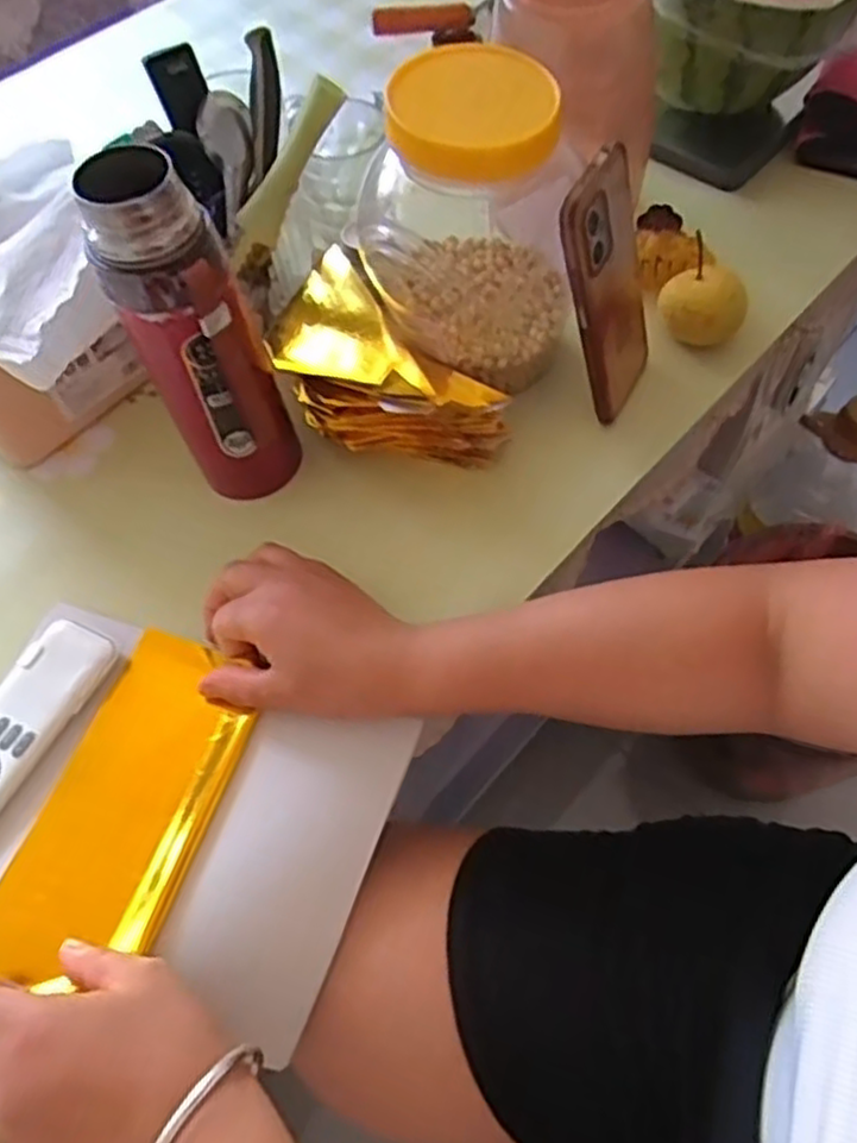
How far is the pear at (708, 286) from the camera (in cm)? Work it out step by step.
Edges: (698, 231), (709, 349)
True size ≈ 8.7 cm
Size in the image = √((709 − 698)² + (349 − 231)²) = 119 px
Focal length ≈ 800 px
Distance from the camera = focal length × true size ÷ size in the image = 800 × 8.7 ÷ 119 = 58.5 cm
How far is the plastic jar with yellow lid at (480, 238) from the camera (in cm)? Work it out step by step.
Edges: (491, 41), (494, 388)
True size ≈ 22.1 cm
Size in the image = √((494 − 491)² + (388 − 41)²) = 347 px
Distance from the camera = focal length × true size ÷ size in the image = 800 × 22.1 ÷ 347 = 51.0 cm
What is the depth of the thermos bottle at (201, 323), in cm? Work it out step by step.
Edges: (102, 149), (273, 493)
True size ≈ 21.7 cm
Size in the image = √((273 − 102)² + (493 − 149)²) = 384 px
Distance from the camera = focal length × true size ÷ size in the image = 800 × 21.7 ÷ 384 = 45.2 cm
